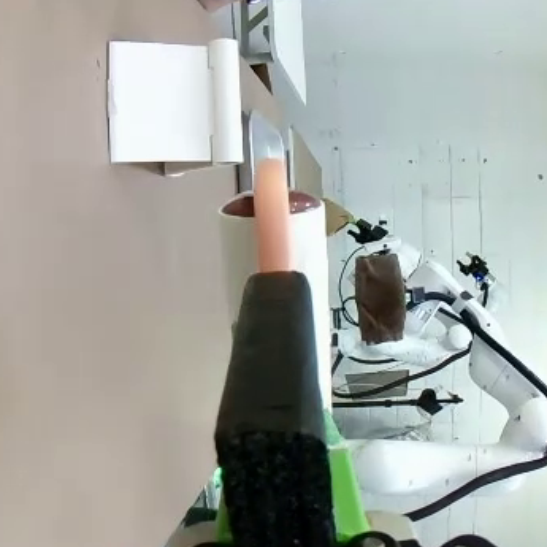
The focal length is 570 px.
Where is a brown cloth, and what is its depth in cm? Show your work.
Pixel: (379, 275)
Edge pixels: (375, 255), (385, 341)
Apparent span = √((385 - 375)² + (341 - 255)²) = 87 px
Actual span ≈ 15.5 cm
Depth = focal length · actual span / apparent span = 570 · 15.5 / 87 = 101.6 cm
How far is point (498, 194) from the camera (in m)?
4.029
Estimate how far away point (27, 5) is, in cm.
28.5
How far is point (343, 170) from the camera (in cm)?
433.4
